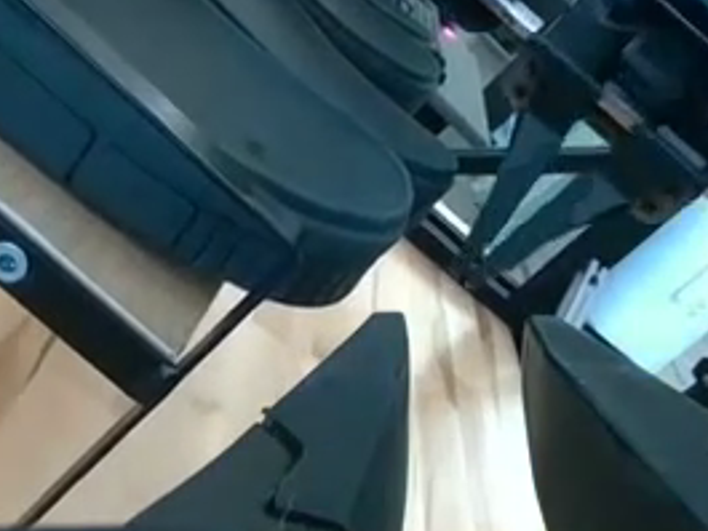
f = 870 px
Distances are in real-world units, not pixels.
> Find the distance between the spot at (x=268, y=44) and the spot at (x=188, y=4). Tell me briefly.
Somewhere around 32 mm.
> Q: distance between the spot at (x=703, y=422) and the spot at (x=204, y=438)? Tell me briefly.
Approximately 356 mm.
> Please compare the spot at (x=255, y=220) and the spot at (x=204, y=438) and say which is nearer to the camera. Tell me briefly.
Going with the spot at (x=255, y=220).
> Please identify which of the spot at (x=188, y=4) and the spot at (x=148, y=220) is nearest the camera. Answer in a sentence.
The spot at (x=148, y=220) is closest.
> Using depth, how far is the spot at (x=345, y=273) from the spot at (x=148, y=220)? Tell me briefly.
41 mm or so.
